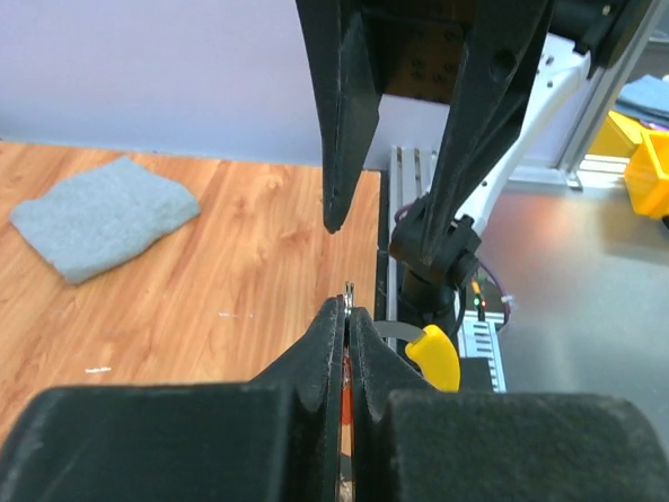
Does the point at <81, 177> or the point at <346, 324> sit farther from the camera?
point at <81, 177>
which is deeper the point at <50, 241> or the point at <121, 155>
point at <121, 155>
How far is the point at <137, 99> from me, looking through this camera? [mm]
728
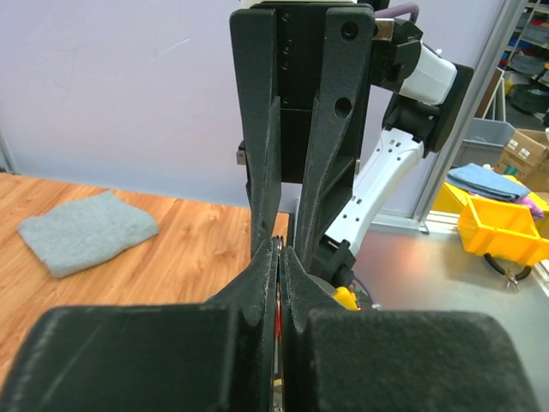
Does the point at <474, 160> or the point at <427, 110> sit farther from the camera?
point at <474, 160>
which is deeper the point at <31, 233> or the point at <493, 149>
point at <493, 149>
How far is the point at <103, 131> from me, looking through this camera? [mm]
754
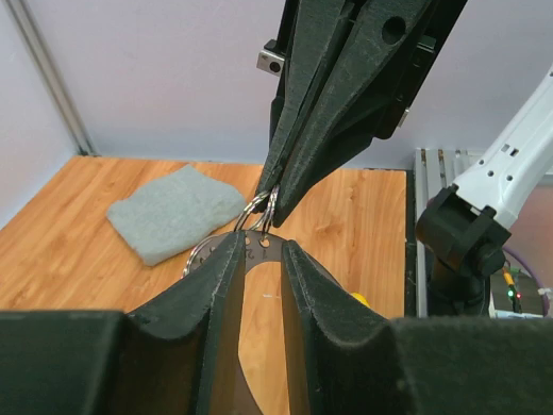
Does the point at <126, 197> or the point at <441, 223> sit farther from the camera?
point at <126, 197>
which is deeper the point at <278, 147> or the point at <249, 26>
point at <249, 26>
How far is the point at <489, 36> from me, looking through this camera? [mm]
628
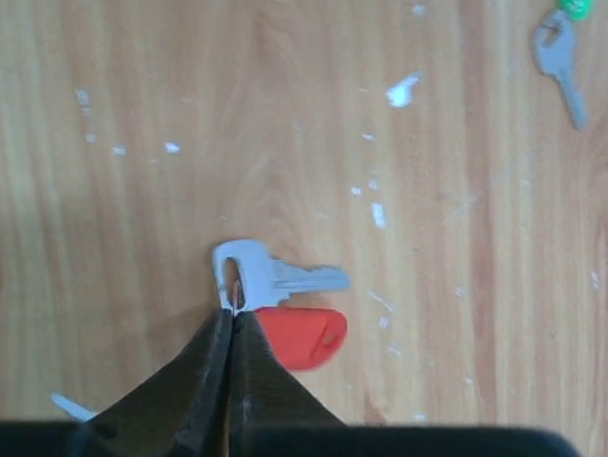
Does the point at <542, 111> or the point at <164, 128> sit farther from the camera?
point at <542, 111>
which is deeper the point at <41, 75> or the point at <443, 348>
point at <443, 348>
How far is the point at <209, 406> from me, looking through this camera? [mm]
84
